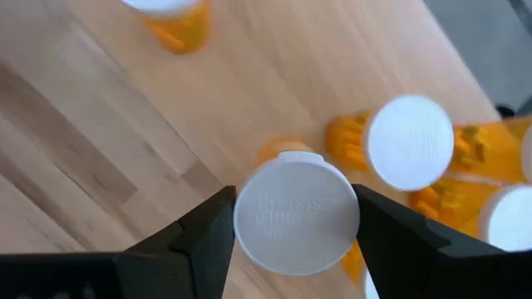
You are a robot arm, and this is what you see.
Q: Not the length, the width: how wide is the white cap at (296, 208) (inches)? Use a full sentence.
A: From the image, the width of the white cap at (296, 208) is estimated at 1.7 inches.
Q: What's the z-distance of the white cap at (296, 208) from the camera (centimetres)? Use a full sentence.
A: The depth of the white cap at (296, 208) is 9.0 centimetres.
